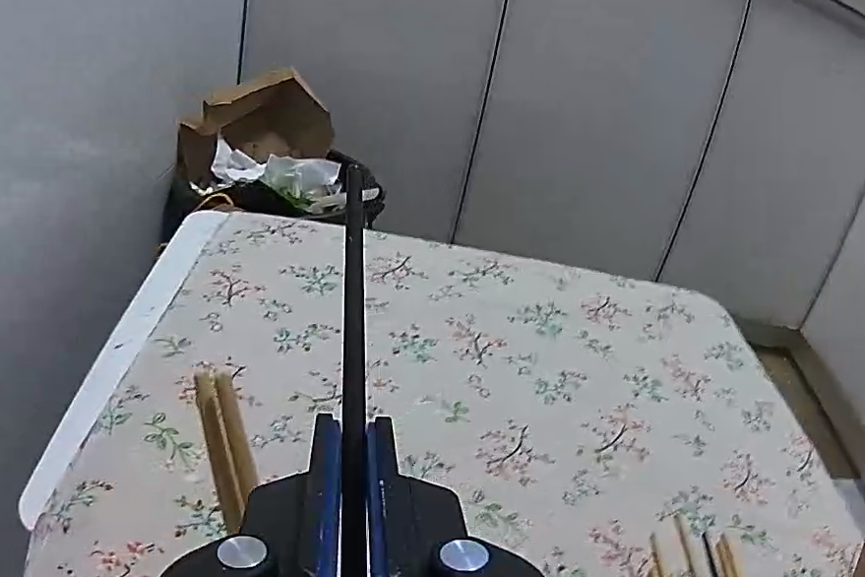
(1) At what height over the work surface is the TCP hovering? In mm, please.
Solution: 189
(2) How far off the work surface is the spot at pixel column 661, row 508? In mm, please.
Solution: 0
